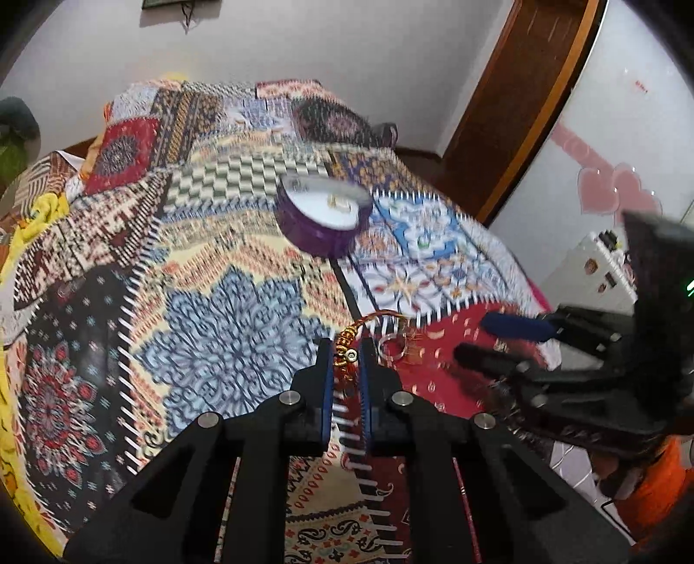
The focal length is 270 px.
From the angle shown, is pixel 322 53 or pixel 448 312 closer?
pixel 448 312

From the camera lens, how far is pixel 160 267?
0.179 m

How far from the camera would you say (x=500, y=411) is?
0.449 feet

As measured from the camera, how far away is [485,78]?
4.635ft

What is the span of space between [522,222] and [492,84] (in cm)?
128.8

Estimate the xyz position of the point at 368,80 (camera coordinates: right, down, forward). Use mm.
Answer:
(127, -1265, 1347)

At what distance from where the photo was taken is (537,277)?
991 millimetres

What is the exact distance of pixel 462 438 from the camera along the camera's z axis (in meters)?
0.062

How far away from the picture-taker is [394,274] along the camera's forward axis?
236 millimetres

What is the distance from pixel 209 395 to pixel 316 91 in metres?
0.851

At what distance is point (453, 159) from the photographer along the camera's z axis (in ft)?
6.407

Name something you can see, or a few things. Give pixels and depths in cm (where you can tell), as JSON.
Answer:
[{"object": "wooden door", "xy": [520, 108], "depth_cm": 125.5}, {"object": "red-and-gold beaded bracelet", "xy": [345, 344]}]

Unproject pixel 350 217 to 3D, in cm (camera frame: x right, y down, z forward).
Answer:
(0.2, -5.6, 23.8)

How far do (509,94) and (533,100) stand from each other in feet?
0.713

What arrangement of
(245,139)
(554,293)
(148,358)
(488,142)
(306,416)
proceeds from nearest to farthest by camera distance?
(306,416), (148,358), (245,139), (554,293), (488,142)

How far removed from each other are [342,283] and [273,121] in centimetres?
57.9

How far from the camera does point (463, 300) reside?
0.712 ft

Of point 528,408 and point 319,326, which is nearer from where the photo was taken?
point 528,408
